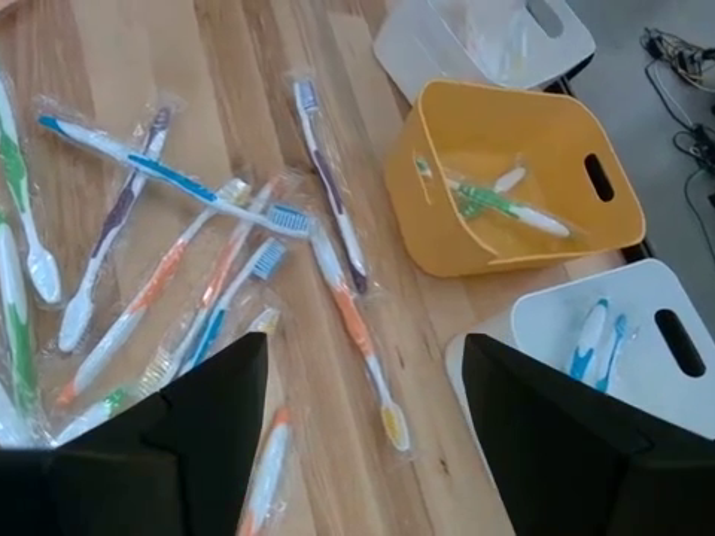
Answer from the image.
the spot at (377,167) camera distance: 41.7 cm.
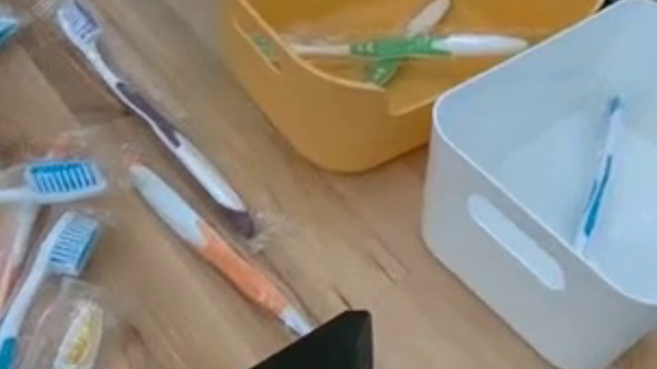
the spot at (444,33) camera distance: 46.3 cm.
